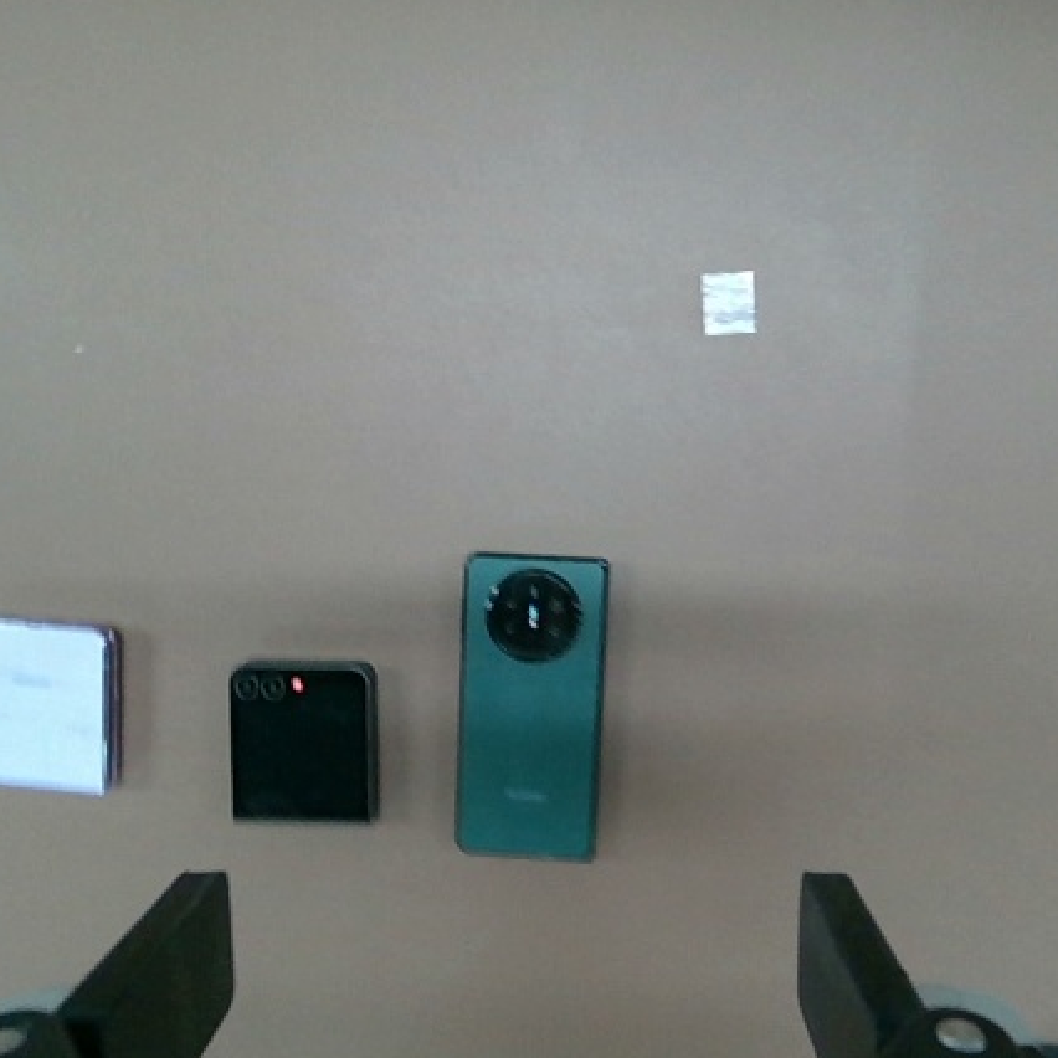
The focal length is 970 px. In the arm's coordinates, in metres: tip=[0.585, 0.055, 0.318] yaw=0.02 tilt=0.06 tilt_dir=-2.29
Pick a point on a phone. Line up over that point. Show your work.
Phone: at (532, 607)
Spot straight below the gripper: (582, 574)
Gap right in the picture ≈ -0.024 m
Gap up in the picture ≈ -0.016 m
Picture right, in the arm's axes = (cos(yaw), sin(yaw)) = (cos(0.02), sin(0.02)) = (1.000, 0.020)
Picture up, in the arm's axes = (-sin(yaw), cos(yaw)) = (-0.020, 1.000)
Move = gap right · picture right + gap up · picture up = -0.024 · (1.000, 0.020) + (-0.016) · (-0.020, 1.000) = (-0.024, -0.016) m
Target = tip + move = (0.585, 0.055) + (-0.024, -0.016) = (0.561, 0.039) m
Length of the move = √((-0.024)² + (-0.016)²) = 0.029 m
Already lined up (within 0.02 m)? 0.029 ≥ 0.02, so no
